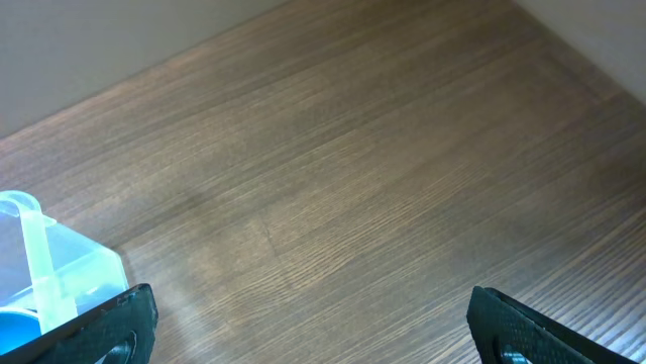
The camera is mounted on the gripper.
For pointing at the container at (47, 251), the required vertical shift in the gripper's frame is down.
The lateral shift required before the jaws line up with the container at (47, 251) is 20.2 cm to the left.
